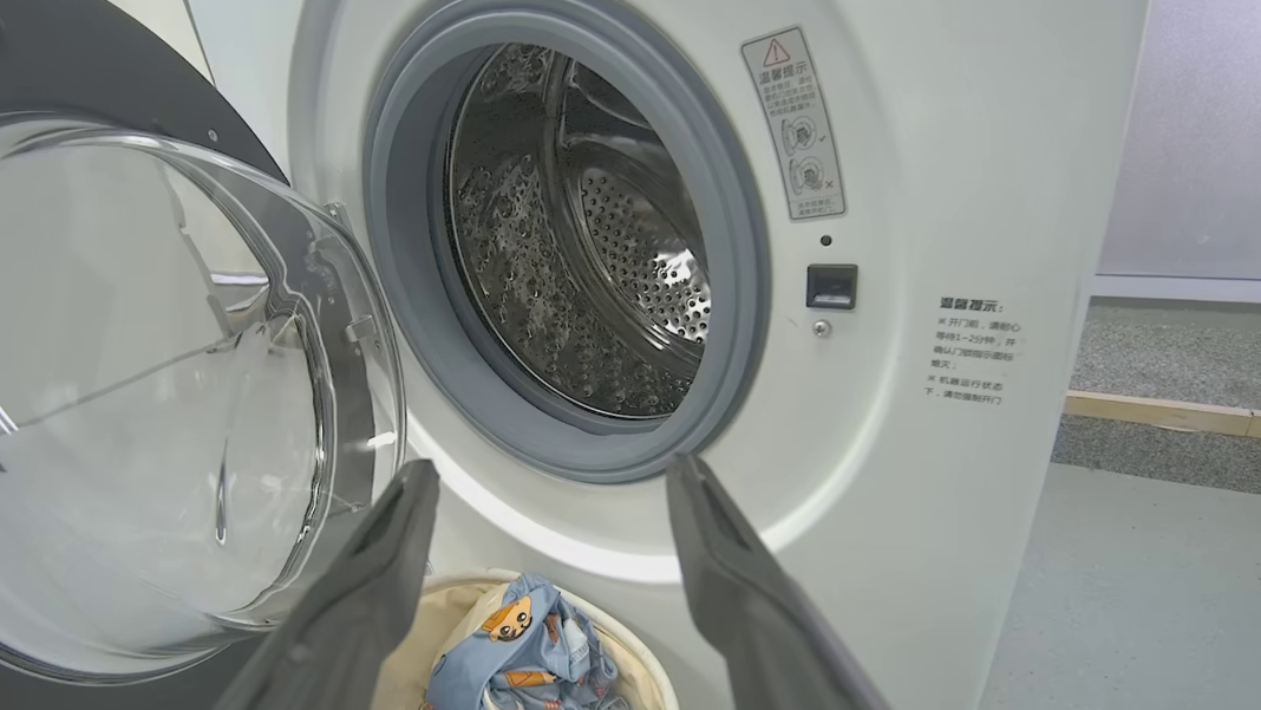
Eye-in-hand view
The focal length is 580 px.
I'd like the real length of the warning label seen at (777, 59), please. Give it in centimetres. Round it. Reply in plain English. At full length, the warning label seen at (777, 59) measures close to 8 centimetres.
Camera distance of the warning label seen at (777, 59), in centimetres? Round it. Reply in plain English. The estimated depth of the warning label seen at (777, 59) from the camera is 26 centimetres.
